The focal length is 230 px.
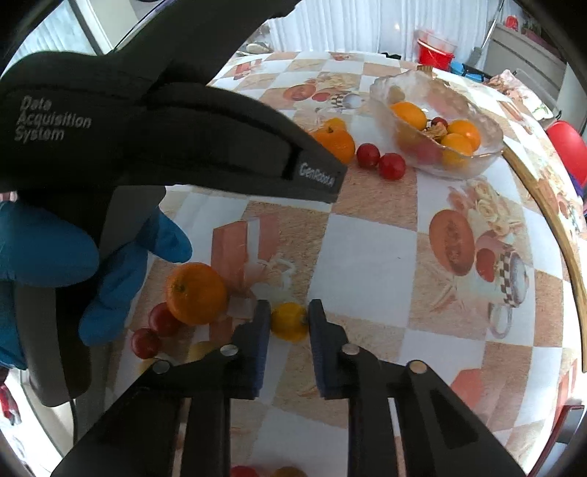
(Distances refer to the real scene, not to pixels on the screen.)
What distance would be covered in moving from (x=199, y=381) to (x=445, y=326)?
13.4cm

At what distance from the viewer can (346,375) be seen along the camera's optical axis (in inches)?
2.75

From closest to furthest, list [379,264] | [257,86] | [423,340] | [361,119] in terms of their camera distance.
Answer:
[423,340] → [379,264] → [361,119] → [257,86]

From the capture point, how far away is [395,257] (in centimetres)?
13.3

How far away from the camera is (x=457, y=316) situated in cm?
10.8

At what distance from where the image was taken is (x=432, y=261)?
127 mm

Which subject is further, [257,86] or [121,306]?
[257,86]

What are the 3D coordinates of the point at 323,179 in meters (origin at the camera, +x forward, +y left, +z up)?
(0.072, -0.012, 0.024)

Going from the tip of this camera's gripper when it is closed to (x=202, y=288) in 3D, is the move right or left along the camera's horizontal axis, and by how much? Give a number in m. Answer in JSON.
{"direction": "left", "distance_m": 0.048}

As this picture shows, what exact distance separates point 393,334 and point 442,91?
0.783 feet

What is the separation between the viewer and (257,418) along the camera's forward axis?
106 mm

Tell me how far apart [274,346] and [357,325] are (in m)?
0.050

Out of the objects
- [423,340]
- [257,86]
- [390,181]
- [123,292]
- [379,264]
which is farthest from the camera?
[257,86]

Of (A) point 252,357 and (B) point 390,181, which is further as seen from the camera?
(B) point 390,181

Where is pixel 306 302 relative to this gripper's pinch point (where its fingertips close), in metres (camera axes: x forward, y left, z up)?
(0.003, -0.010, 0.006)

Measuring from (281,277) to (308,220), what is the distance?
4.4 centimetres

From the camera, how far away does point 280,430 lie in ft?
0.332

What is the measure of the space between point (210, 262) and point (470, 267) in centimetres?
18.6

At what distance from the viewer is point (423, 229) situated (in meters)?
0.137

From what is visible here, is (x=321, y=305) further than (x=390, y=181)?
No

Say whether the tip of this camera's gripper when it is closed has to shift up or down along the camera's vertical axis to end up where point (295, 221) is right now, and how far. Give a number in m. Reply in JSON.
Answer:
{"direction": "up", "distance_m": 0.057}

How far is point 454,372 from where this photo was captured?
0.309 ft

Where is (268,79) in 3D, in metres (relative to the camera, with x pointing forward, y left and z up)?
(0.274, 0.029, 0.262)

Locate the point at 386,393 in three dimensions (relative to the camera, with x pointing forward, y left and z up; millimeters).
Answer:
(55, -30, -44)

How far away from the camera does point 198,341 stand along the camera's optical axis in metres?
0.133

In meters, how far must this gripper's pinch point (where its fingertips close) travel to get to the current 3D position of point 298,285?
0.018

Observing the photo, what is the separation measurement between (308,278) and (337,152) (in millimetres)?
93
